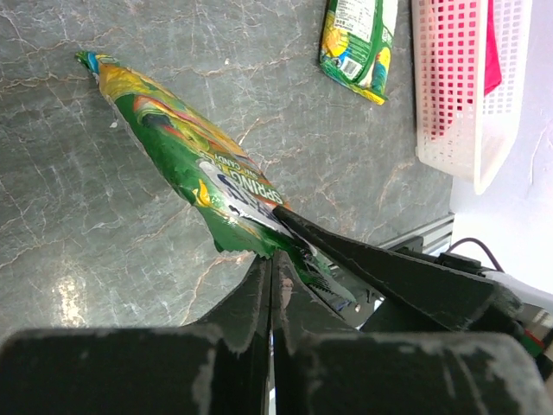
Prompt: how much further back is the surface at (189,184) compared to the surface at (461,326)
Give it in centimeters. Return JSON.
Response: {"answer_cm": 2.0}

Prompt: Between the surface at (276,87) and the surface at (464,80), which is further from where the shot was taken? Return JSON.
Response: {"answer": "surface at (464,80)"}

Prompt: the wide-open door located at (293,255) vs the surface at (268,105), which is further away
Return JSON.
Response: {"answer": null}

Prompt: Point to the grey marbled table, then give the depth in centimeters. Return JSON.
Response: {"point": [8, 173], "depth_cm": 19.8}

